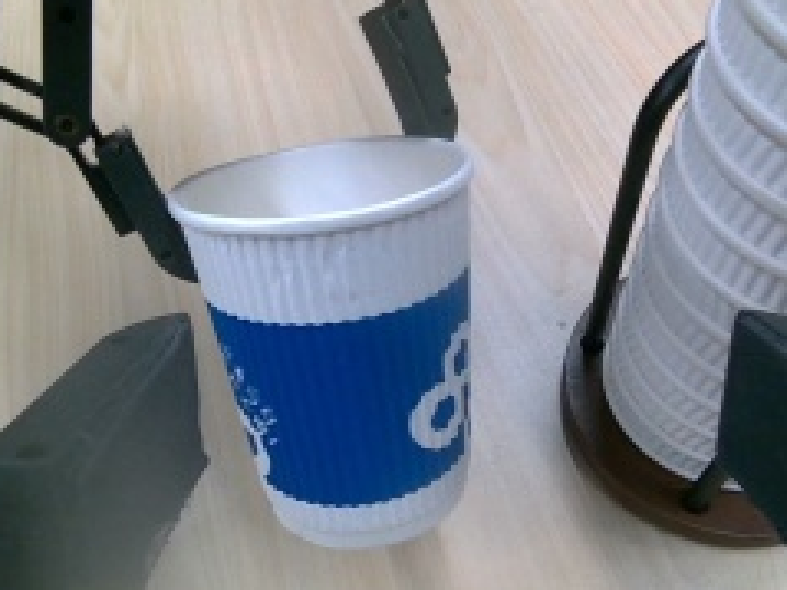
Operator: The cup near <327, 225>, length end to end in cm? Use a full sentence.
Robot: The real-world length of the cup near <327, 225> comes to approximately 11.1 centimetres.
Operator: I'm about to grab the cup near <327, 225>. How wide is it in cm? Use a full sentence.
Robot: The cup near <327, 225> is roughly 5.8 centimetres across.
